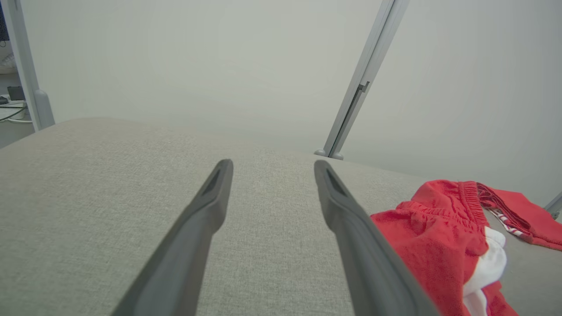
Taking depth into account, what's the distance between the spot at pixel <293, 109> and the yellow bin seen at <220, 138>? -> I can't spot any yellow bin.
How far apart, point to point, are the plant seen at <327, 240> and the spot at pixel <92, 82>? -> There isn't a plant in this view.
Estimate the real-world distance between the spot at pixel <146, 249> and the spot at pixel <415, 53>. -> Approx. 0.765 m
